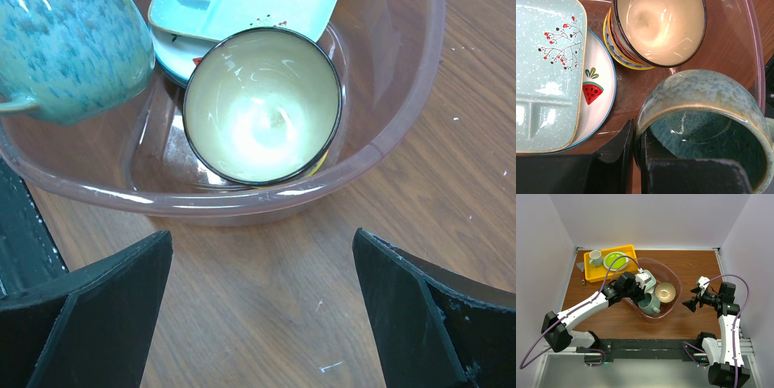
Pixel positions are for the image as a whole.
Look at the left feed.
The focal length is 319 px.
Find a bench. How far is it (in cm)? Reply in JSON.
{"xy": [266, 307], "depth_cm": 32.9}
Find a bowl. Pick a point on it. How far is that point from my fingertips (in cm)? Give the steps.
Where the fingertips would meet: at (261, 237), depth ≈ 14.9 cm
Bowl: at (262, 105), depth ≈ 30.3 cm
Ahead = object depth - fingertip depth = 30.3 - 14.9 = 15.4 cm
Right of the fingertips ≈ -0.1 cm
Down from the fingertips ≈ -10.7 cm
Straight-line distance = sqrt(ahead^2 + right^2 + down^2) = sqrt(15.4^2 + (-0.1)^2 + (-10.7)^2) = 18.8 cm
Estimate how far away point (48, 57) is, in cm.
18.0
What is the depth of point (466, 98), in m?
0.403
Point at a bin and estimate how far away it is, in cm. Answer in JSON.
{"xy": [241, 208], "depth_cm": 19.9}
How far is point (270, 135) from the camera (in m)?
0.303
